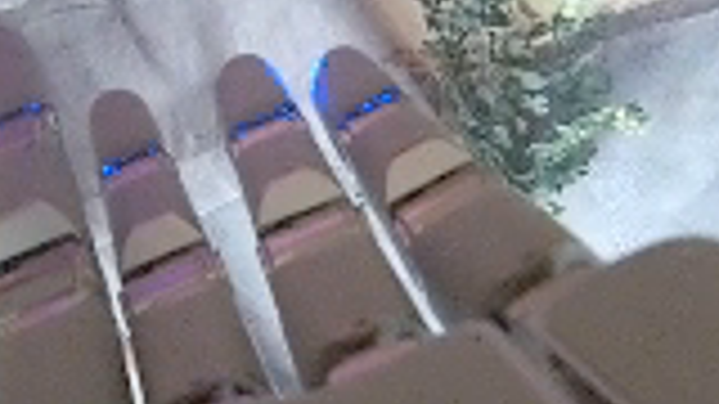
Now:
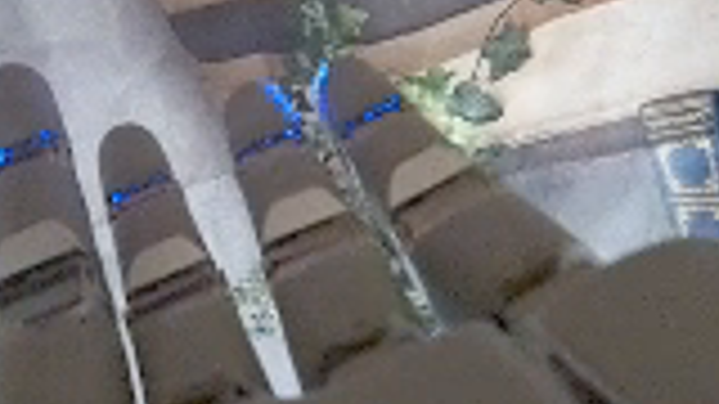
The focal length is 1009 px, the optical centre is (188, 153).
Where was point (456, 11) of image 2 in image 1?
out of view
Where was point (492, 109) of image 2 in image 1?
out of view
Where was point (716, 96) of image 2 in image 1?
out of view
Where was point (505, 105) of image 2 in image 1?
out of view
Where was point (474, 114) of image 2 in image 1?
out of view
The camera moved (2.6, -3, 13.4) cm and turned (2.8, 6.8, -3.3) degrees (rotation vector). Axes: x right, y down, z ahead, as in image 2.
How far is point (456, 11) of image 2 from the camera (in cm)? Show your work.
In image 1: out of view, so can't triangulate
Depth by eye ≈ 43.6 cm
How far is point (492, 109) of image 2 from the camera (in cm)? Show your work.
In image 1: out of view, so can't triangulate
Depth by eye ≈ 46.2 cm
